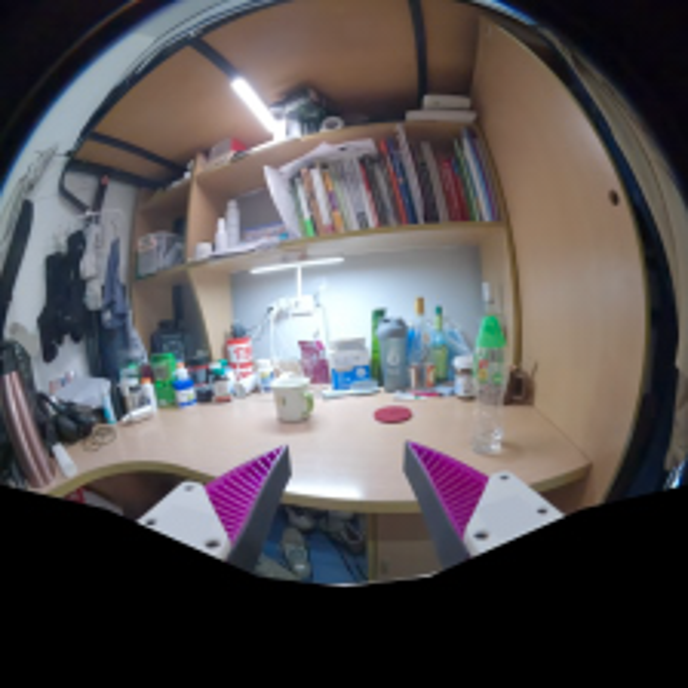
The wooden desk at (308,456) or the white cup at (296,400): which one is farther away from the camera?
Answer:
The white cup is deeper.
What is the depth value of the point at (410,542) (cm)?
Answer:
48.0 centimetres, roughly.
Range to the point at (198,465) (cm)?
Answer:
Looks like 40.7 centimetres.
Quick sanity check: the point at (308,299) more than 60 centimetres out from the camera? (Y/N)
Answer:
Y
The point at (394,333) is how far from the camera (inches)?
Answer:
29.6 inches.
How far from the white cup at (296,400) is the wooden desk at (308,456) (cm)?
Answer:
18.1 centimetres or so.
